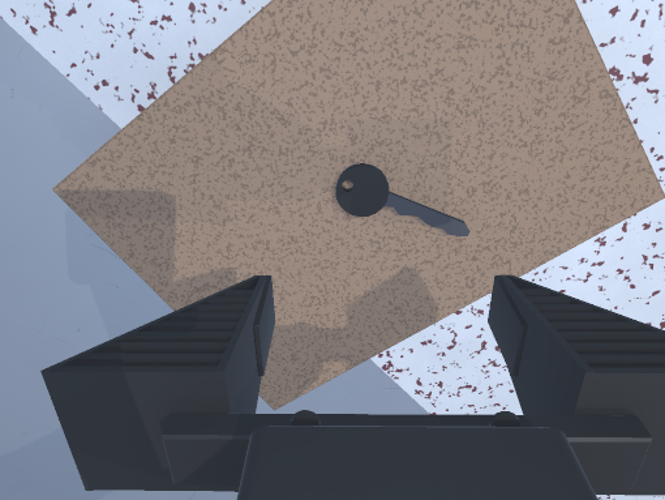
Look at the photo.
Q1. the depth at the box seen at (x=395, y=103)? Roughly is fine.
A1. 16 cm

Q2. What's the range from the camera to the key seen at (x=378, y=196)? Roughly is fine.
A2. 17 cm

Q3. Okay, the point at (x=172, y=238) versus the point at (x=354, y=7): which one's closer to the camera?
A3. the point at (x=354, y=7)

